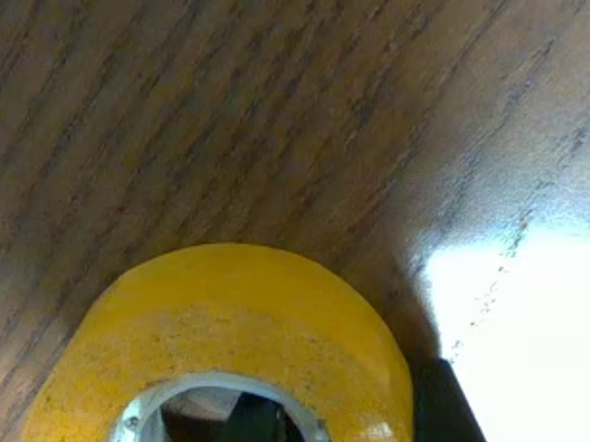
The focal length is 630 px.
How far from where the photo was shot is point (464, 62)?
7.8 centimetres

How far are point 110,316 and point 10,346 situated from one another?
0.025m

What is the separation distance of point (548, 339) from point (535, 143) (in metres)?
0.032

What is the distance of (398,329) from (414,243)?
1.5 cm

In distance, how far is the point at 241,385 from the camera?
82mm

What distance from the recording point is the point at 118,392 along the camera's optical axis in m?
0.085

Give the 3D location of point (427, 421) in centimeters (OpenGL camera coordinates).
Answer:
(1.6, -2.4, -7.5)

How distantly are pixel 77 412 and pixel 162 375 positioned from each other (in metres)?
0.014

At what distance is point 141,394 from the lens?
8.4 cm

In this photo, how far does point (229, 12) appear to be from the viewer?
78 millimetres

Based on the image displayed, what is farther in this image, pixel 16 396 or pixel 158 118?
pixel 16 396

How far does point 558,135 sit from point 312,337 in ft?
0.138

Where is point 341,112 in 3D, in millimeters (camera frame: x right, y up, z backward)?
(6, 14, -82)

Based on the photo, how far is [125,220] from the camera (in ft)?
0.297

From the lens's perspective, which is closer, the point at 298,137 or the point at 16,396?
the point at 298,137

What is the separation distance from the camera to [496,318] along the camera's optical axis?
0.304ft

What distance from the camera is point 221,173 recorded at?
8.7cm

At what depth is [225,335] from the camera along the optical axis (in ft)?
0.264

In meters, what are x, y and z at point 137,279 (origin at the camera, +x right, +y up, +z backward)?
(-0.022, -0.008, -0.090)
